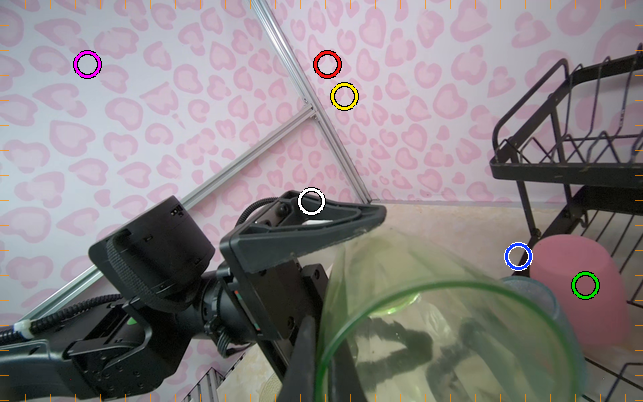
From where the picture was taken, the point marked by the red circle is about 66.2cm away.
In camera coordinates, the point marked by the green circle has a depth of 23.1cm.
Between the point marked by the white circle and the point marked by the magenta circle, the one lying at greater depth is the point marked by the magenta circle.
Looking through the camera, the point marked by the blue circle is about 40.7cm away.
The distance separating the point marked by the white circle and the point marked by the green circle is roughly 30.2cm.
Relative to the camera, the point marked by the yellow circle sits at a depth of 69.2cm.
